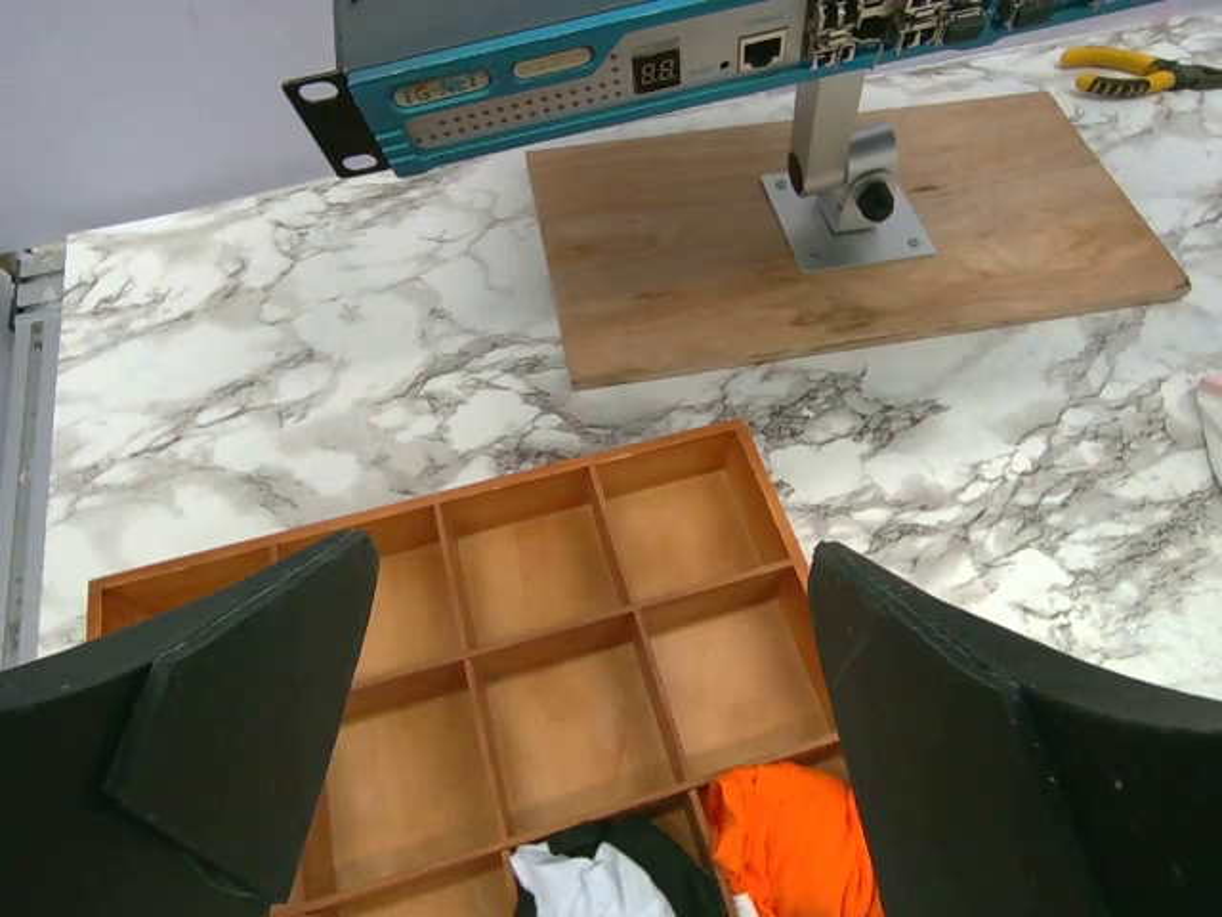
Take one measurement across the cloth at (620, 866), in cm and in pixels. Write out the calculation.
True size ≈ 7.6 cm
Edges: (514, 866), (697, 866)
Apparent size = 697 − 514 = 183 px
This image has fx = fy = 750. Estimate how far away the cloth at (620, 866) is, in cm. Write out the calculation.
Depth = focal length × true size ÷ apparent size = 750 × 7.6 ÷ 183 = 31.1 cm
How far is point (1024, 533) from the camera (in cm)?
43.5
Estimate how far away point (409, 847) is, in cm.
35.0
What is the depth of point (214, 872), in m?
0.092
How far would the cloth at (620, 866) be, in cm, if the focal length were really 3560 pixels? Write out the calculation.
Depth = focal length × true size ÷ apparent size = 3560 × 7.6 ÷ 183 = 147.8 cm
